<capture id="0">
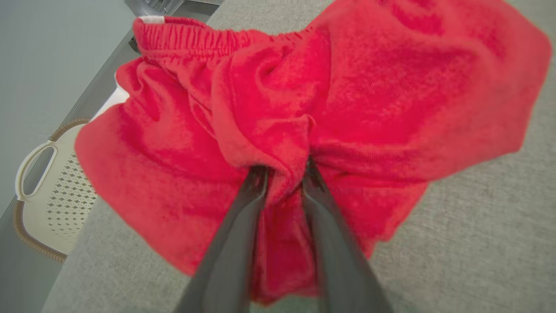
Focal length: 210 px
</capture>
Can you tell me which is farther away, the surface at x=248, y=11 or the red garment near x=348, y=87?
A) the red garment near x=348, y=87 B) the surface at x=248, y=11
B
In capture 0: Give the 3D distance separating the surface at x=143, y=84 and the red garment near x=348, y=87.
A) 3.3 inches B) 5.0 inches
B
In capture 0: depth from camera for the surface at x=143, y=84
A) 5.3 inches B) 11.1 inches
A
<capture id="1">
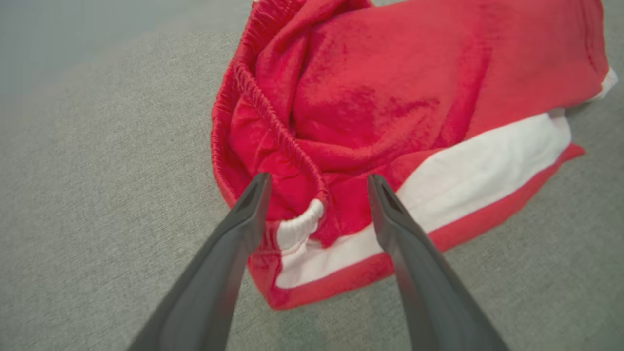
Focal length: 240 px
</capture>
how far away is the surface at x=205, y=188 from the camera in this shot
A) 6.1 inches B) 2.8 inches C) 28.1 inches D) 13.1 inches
A
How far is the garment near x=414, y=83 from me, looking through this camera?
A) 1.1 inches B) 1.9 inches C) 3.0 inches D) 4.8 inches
D
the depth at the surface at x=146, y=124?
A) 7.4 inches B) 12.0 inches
A
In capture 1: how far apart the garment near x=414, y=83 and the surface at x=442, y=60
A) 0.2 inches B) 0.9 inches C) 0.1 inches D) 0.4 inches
B
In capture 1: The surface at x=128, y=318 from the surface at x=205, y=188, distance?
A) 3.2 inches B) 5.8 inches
A
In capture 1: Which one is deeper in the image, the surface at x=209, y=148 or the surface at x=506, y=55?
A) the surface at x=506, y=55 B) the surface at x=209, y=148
B
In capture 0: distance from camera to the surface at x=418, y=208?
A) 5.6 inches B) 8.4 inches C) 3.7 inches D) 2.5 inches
C
